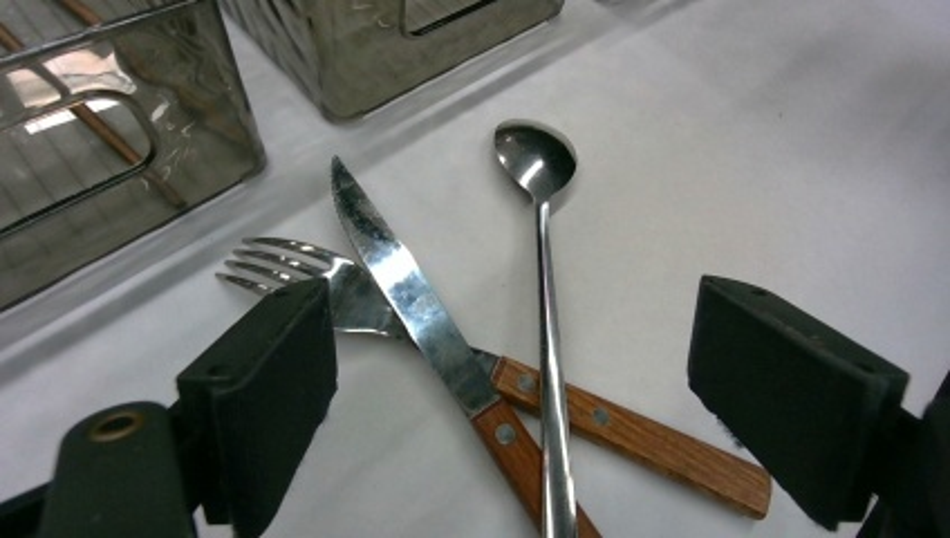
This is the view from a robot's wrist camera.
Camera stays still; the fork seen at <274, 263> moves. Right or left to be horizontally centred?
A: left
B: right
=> B
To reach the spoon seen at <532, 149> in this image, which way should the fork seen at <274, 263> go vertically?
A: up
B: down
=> A
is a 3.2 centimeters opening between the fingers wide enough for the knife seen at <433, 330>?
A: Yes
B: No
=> A
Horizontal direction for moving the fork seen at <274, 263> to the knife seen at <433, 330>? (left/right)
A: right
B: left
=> A
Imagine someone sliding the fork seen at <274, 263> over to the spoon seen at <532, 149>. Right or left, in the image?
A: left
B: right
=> B
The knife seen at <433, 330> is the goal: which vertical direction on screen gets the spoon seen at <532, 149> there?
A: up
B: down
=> B
